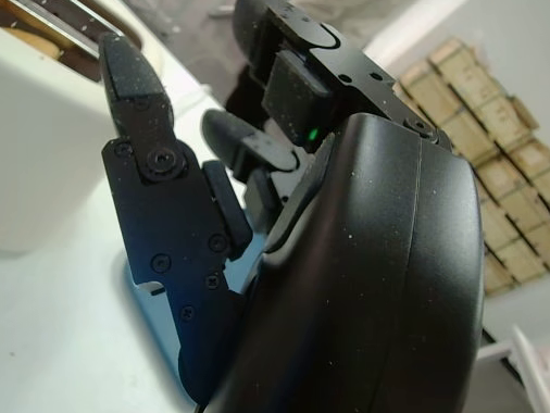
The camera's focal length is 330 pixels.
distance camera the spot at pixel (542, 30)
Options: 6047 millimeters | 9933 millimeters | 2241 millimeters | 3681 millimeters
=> 2241 millimeters
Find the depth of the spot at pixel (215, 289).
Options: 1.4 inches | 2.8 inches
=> 2.8 inches
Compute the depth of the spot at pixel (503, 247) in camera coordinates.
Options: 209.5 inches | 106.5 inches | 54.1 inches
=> 106.5 inches
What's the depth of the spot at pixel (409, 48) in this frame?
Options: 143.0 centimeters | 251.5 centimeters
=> 251.5 centimeters
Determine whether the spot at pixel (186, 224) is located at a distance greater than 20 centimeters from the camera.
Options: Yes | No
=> No
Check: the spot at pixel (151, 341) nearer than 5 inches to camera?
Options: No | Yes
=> No
